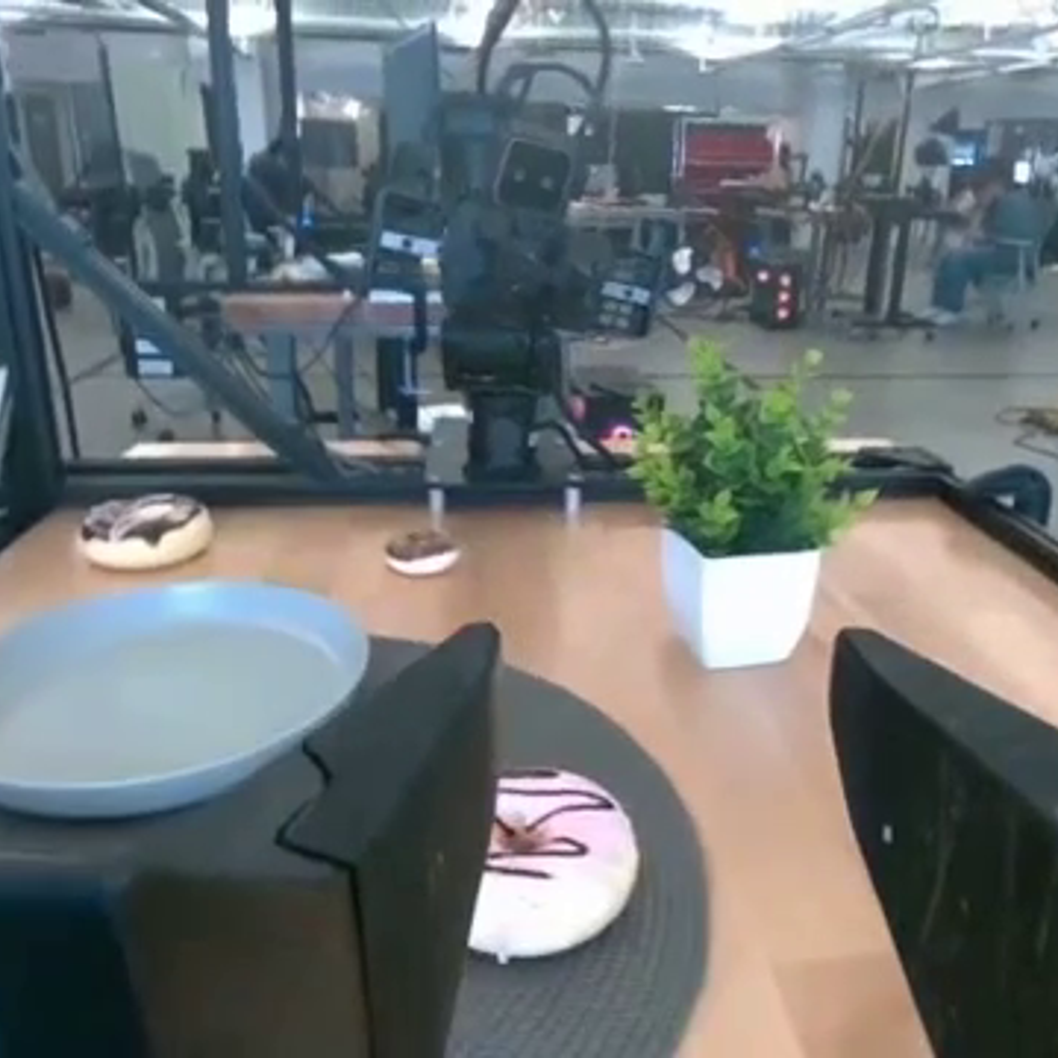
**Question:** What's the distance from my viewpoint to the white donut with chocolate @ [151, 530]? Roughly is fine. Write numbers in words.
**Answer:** Twenty-four inches

